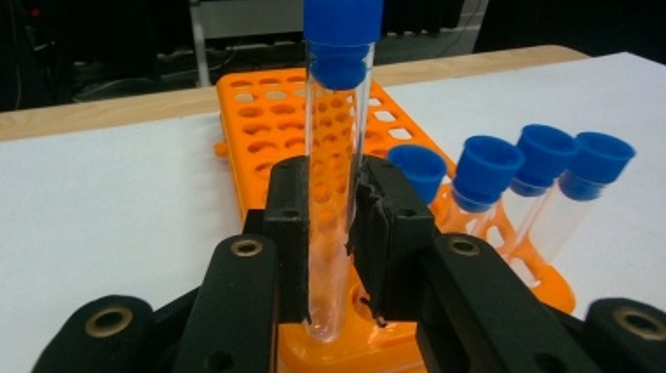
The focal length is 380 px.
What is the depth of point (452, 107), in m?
0.377
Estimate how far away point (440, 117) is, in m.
0.360
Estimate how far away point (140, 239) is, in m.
0.230
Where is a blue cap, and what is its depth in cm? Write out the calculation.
Pixel: (490, 162)
Edges: (460, 204), (502, 140)
Apparent size = √((502 - 460)² + (204 - 140)²) = 77 px
True size ≈ 2.2 cm
Distance = focal length × true size / apparent size = 380 × 2.2 / 77 = 10.9 cm
